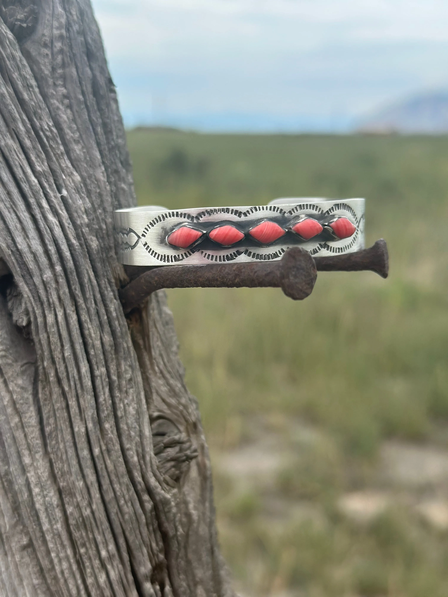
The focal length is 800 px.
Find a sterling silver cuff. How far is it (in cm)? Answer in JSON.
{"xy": [239, 231], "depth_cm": 19.3}
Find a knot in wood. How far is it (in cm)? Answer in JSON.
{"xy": [171, 450], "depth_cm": 20.5}
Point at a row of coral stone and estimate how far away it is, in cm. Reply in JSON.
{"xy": [258, 233], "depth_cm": 19.3}
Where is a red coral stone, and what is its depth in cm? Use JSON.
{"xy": [184, 237], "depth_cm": 19.3}
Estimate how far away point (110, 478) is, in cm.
18.9
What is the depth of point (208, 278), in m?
0.183
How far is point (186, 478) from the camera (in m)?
0.212
